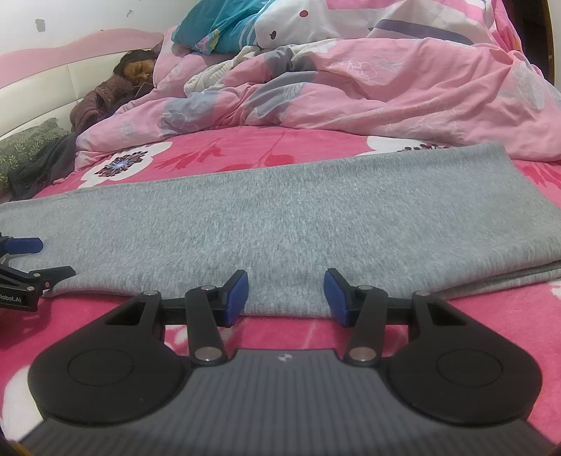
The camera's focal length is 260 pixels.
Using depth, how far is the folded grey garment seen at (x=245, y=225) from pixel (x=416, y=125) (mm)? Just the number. 322
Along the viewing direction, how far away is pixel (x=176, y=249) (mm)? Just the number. 198
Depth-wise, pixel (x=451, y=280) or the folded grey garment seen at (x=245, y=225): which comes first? pixel (x=451, y=280)
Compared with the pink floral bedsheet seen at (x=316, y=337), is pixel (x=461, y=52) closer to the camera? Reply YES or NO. NO
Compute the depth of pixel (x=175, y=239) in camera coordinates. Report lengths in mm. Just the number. 210
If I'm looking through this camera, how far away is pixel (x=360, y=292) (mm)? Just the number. 97
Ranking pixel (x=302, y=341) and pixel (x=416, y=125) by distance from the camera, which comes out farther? pixel (x=416, y=125)
